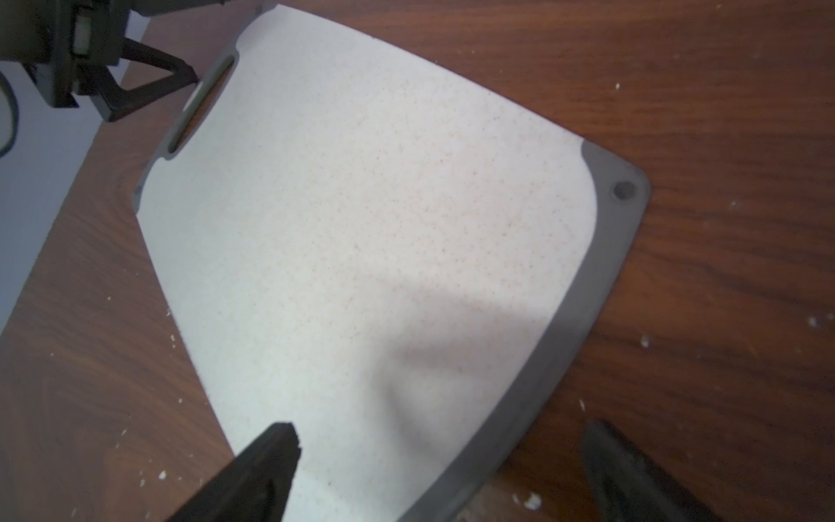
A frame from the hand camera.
<question>What's the approach-axis offset to the oval handle cutout at pixel (207, 99) from the fingertips (centimeters)?</question>
<answer>24.3 centimetres forward.</answer>
<question>In this picture, the oval handle cutout at pixel (207, 99) is left of the gripper or right?</question>
<answer>Left!</answer>
<question>Check the wrist cam and decide if the hand goes up or down to aim at the oval handle cutout at pixel (207, 99).</question>
<answer>Nudge it up.</answer>
